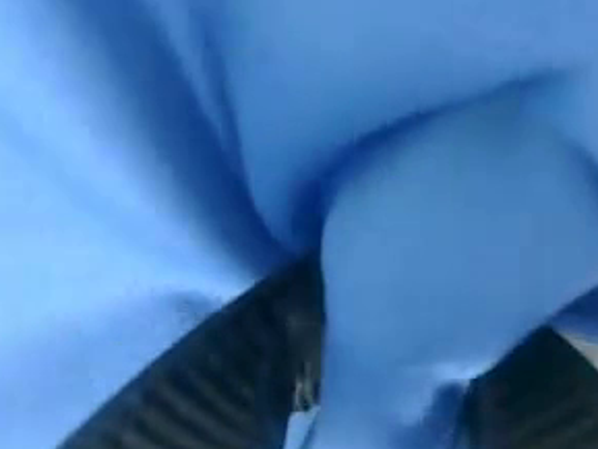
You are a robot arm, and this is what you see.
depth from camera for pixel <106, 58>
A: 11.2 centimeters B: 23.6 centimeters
A
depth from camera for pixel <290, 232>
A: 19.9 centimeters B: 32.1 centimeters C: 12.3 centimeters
C
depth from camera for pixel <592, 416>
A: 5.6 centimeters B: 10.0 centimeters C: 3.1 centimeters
B
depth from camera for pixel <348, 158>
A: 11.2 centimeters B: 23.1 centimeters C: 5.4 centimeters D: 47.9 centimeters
A
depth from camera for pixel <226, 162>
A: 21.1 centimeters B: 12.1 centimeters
B
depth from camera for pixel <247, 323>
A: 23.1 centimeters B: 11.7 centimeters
B
